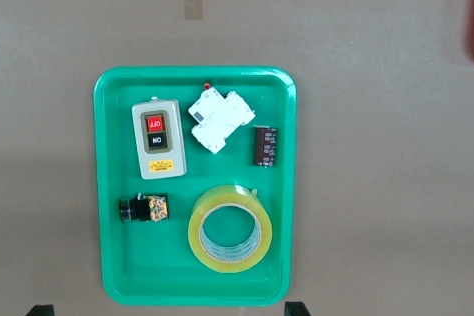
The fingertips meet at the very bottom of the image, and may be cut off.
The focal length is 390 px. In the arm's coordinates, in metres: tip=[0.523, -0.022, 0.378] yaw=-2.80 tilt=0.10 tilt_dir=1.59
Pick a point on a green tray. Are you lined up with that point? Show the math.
Green tray: at (108, 221)
Where the gripper would land: (197, 157)
Gap right in the image ≈ -0.122 m
Gap up in the image ≈ -0.082 m
Image right, in the arm's axes = (cos(yaw), sin(yaw)) = (cos(-2.80), sin(-2.80)) = (-0.942, -0.335)
Image up, in the arm's axes = (-sin(yaw), cos(yaw)) = (0.335, -0.942)
Move = gap right × image right + gap up × image up = -0.122 × (-0.942, -0.335) + (-0.082) × (0.335, -0.942) = (0.087, 0.118) m
Goal = tip + move = (0.523, -0.022) + (0.087, 0.118) = (0.610, 0.096) m
Distance to move = √(0.087² + 0.118²) = 0.147 m
Lined up (within 0.02 m)? 0.147 ≥ 0.02, so no
